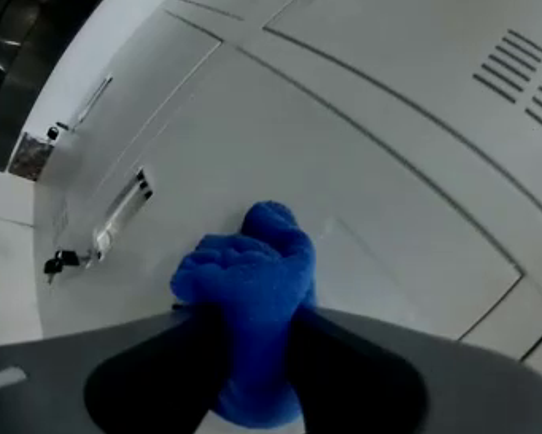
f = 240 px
Operator: How far away does pixel (247, 321) sit from the point where this was shot?
[A] 4 cm
[B] 6 cm
[C] 9 cm
Robot: [C] 9 cm
Operator: Depth of pixel (121, 356) from the viewer?
[A] 8 cm
[B] 5 cm
Robot: [B] 5 cm
Operator: How far do you reckon pixel (89, 155) is from pixel (132, 244)?
[A] 20 cm
[B] 30 cm
Robot: [A] 20 cm
Operator: How far back from the lens is pixel (342, 134)?
[A] 14 cm
[B] 30 cm
Robot: [A] 14 cm
Operator: Distance of pixel (121, 356) relative to pixel (342, 134)?
[A] 15 cm
[B] 59 cm
[C] 29 cm
Robot: [A] 15 cm
